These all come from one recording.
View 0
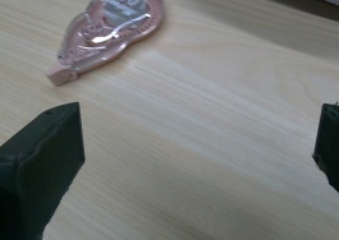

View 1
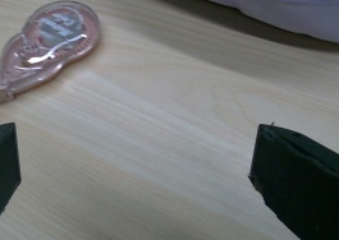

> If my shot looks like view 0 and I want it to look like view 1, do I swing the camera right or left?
right
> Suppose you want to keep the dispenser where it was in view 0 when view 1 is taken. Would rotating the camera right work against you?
yes
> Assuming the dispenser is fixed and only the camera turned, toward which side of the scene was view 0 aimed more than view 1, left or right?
left
